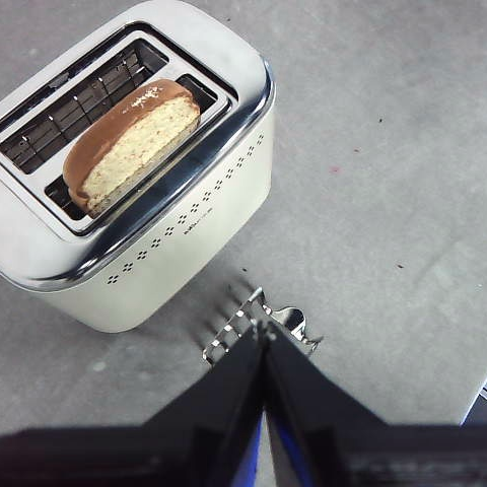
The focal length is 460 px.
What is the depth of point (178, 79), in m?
0.364
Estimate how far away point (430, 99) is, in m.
0.574
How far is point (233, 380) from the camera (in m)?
0.095
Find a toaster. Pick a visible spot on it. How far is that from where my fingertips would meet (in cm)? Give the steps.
Where the fingertips would meet: at (263, 337), depth ≈ 13.3 cm
Toaster: at (108, 268), depth ≈ 32.1 cm
Ahead = object depth − fingertip depth = 32.1 − 13.3 = 18.8 cm
Right of the fingertips ≈ -10.8 cm
Down from the fingertips ≈ -1.0 cm
Straight-line distance = √(ahead² + right² + down²) = √(18.8² + (-10.8)² + (-1.0)²) = 21.7 cm
